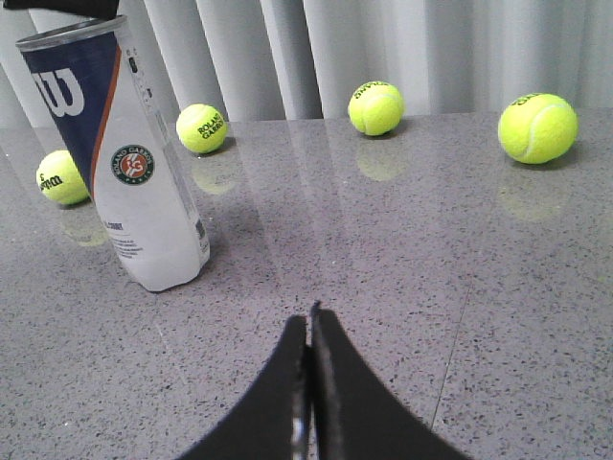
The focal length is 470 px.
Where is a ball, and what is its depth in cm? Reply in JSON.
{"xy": [539, 125], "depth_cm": 42.9}
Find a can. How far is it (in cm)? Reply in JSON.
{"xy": [86, 67], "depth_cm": 29.7}
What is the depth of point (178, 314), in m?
0.37
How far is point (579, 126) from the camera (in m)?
0.52
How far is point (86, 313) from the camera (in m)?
0.40
